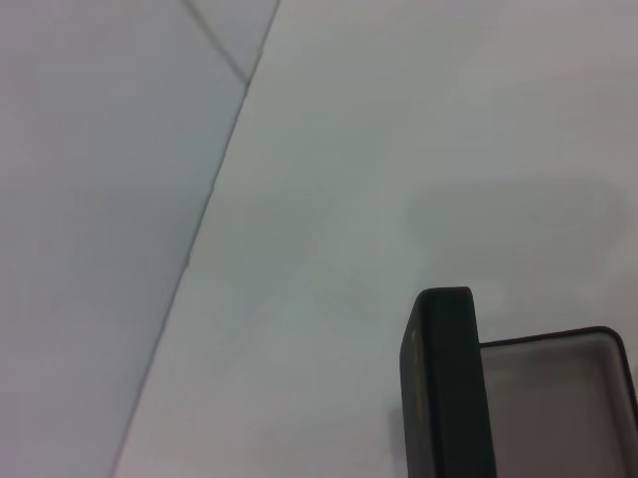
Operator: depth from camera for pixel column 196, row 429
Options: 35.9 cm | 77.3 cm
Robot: 35.9 cm
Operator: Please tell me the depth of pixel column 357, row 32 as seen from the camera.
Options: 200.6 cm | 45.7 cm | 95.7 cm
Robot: 45.7 cm
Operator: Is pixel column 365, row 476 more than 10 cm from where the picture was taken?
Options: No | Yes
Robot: Yes
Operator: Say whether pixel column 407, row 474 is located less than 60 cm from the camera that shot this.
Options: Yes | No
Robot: Yes
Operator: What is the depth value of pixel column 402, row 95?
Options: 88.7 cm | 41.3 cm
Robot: 41.3 cm
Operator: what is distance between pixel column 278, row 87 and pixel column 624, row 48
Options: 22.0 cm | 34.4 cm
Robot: 22.0 cm
